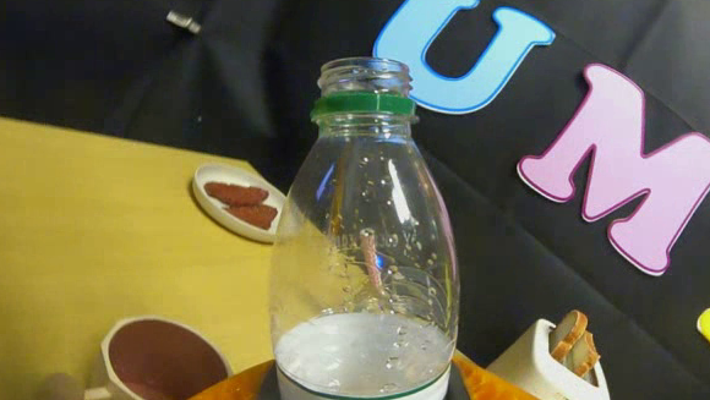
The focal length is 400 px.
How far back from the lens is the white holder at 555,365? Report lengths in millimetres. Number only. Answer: 315
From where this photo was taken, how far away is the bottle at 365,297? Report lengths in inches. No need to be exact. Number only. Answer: 4
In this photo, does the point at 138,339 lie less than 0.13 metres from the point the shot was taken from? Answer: No.
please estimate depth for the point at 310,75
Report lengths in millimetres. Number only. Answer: 820
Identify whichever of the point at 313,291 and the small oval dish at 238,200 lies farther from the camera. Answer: small oval dish at 238,200
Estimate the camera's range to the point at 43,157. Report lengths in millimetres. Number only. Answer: 440
